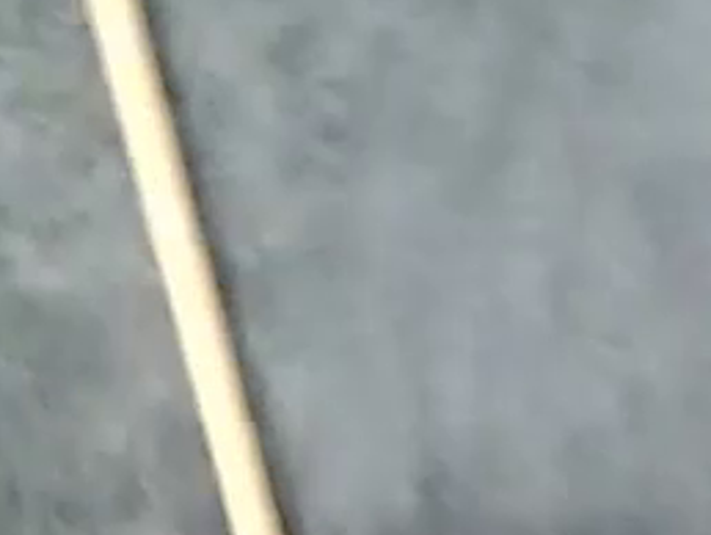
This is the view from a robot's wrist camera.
Input: Looking at this photo, what's the depth of the point at x=183, y=448?
Output: 15.6 centimeters.
Input: Tell me how far into the scene the point at x=108, y=415 sits, measured from the camera.
Output: 15.5 centimeters.
Input: distance camera the point at x=563, y=263
Output: 15.9 centimeters.
